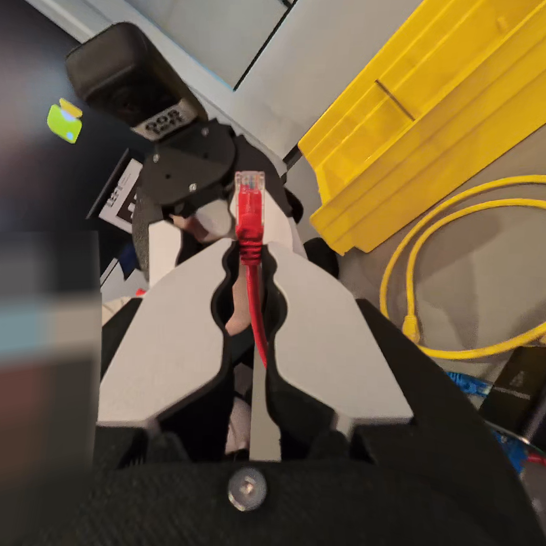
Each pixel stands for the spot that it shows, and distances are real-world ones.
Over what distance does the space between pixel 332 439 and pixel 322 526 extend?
1.5 cm

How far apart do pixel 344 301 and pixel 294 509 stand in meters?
0.06

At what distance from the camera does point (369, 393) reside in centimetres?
7.1

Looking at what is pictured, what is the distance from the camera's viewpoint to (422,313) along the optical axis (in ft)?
1.05

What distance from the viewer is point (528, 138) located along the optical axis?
1.047 ft

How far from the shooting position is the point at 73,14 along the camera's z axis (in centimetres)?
206.0

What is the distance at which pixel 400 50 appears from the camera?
1.390 feet

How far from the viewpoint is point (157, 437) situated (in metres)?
0.06

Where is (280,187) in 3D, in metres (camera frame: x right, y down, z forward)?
(0.004, -0.053, 0.199)

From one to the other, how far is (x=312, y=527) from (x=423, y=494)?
0.02 metres

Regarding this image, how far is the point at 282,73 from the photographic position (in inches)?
100.67

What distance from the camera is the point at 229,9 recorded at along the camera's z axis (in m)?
2.31

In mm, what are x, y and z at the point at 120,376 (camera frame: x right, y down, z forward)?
(-34, 23, 71)

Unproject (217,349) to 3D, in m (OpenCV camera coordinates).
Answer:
(-0.014, 0.019, 0.079)

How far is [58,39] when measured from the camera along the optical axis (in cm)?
116.6

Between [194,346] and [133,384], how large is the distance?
0.02 meters
